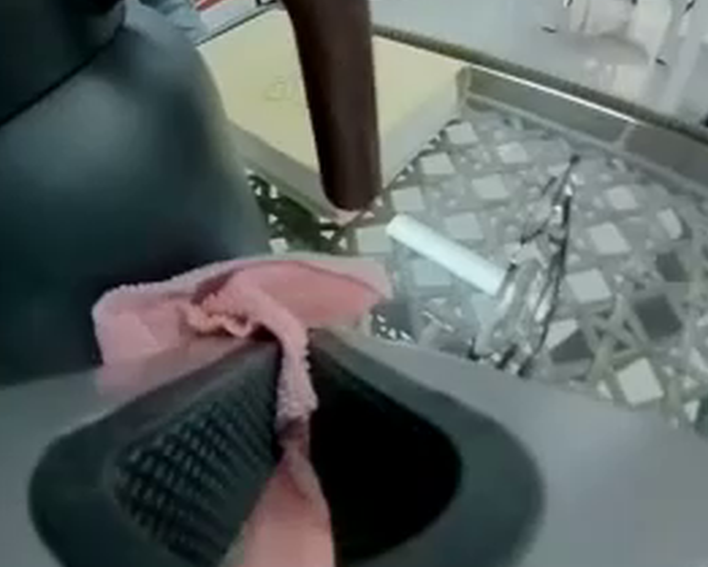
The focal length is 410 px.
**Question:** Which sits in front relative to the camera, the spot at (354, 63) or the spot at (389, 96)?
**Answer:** the spot at (354, 63)

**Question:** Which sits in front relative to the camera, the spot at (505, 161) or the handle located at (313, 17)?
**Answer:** the handle located at (313, 17)

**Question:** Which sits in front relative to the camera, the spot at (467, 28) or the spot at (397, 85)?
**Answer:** the spot at (397, 85)

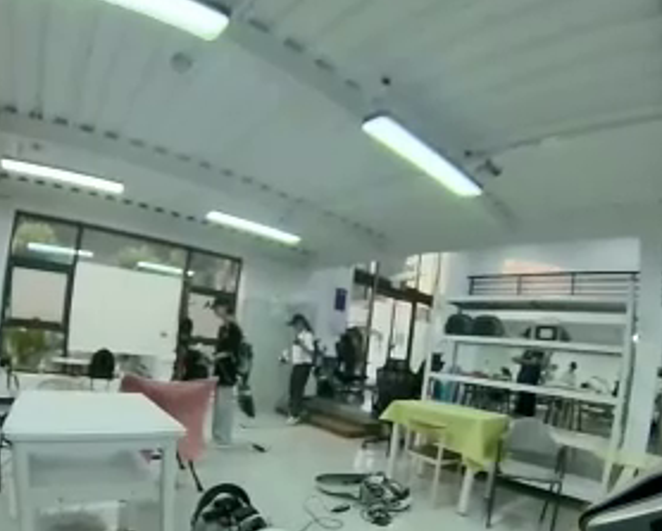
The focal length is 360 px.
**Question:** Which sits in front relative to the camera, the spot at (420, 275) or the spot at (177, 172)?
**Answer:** the spot at (177, 172)

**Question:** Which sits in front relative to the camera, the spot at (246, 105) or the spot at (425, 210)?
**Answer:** the spot at (246, 105)

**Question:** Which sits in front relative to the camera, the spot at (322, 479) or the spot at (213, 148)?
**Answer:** the spot at (322, 479)

